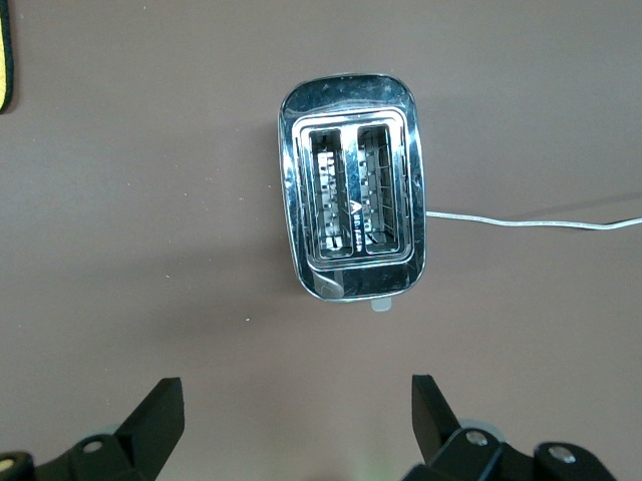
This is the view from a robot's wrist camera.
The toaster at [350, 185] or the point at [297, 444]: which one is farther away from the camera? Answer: the point at [297, 444]
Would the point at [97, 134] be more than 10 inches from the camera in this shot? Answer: yes
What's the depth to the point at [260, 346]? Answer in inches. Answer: around 25.4 inches
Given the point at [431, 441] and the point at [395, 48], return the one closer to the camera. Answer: the point at [431, 441]
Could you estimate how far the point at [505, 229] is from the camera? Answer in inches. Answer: around 24.2 inches
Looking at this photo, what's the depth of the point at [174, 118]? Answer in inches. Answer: around 23.0 inches
